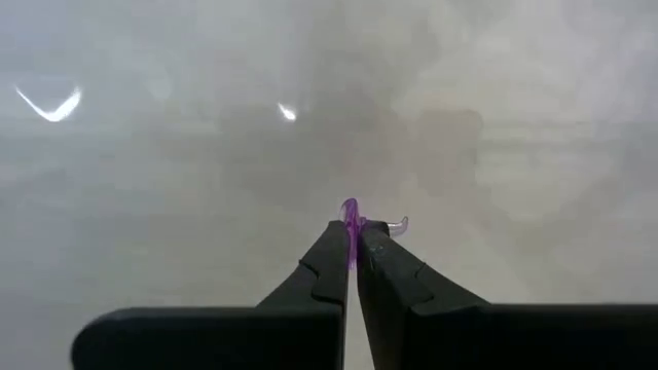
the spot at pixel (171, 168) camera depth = 13.5 centimeters.
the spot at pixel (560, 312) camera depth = 3.6 centimeters.
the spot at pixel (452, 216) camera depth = 13.6 centimeters.
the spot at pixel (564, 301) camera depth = 14.7 centimeters.
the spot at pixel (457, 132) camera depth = 12.5 centimeters.
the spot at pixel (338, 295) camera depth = 6.3 centimeters.
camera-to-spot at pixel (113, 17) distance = 11.8 centimeters.
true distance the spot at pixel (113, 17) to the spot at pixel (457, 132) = 13.1 centimeters.
